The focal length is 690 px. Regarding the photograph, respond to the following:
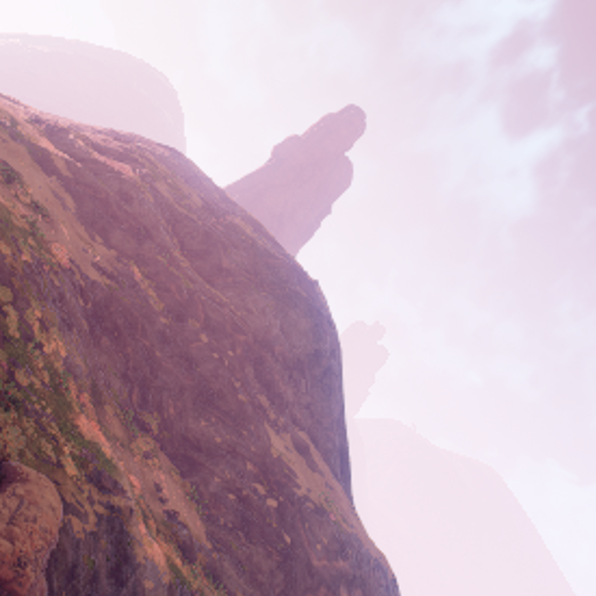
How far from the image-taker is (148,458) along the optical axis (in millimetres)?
31979

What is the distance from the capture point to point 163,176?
5616 centimetres

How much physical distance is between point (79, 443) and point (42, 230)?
35.0ft

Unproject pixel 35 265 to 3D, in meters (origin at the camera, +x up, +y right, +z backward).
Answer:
(1.50, -10.87, -28.64)

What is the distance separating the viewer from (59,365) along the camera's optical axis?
26.7m

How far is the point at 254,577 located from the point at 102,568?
12373 millimetres

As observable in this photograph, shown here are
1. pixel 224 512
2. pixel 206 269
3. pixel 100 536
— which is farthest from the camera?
pixel 206 269

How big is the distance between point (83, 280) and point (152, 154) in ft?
98.9

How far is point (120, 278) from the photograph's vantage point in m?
38.3

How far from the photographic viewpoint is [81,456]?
2427 centimetres

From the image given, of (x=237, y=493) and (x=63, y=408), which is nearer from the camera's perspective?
(x=63, y=408)

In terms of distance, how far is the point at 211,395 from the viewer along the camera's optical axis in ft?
130

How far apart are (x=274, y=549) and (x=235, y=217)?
1327 inches

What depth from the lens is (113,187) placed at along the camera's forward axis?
148ft

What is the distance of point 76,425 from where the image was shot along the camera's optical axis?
25.1 meters

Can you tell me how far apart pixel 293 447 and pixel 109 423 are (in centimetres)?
1785

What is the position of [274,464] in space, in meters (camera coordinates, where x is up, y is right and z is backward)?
(-8.79, -1.43, -40.78)

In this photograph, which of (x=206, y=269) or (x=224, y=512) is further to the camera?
(x=206, y=269)

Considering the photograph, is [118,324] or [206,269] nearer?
[118,324]

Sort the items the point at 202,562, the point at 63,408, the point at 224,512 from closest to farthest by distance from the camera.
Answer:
the point at 63,408 < the point at 202,562 < the point at 224,512

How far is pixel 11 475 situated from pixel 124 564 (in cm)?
639

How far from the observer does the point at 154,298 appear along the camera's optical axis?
133 ft

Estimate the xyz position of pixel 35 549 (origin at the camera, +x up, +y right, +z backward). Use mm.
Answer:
(-5677, -6193, -17573)
